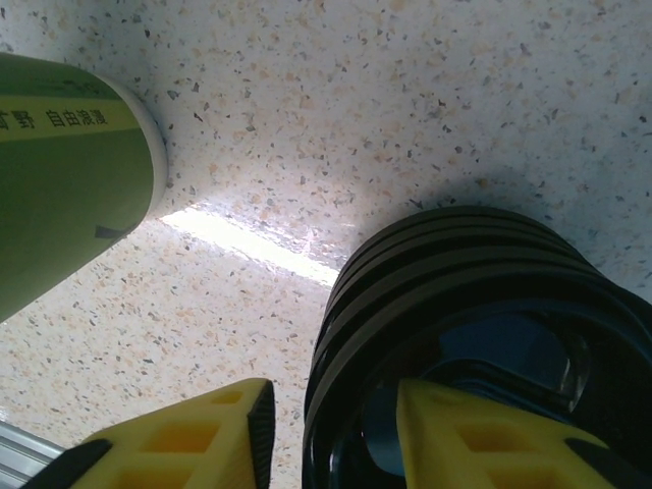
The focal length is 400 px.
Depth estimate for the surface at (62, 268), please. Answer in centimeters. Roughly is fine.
11 cm
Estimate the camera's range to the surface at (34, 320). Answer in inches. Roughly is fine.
8 in
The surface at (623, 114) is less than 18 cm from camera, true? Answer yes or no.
Yes
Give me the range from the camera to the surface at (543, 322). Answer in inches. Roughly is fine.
4 in
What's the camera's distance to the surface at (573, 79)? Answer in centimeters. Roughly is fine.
12 cm
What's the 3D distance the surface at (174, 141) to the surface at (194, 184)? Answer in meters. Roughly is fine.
0.02 m
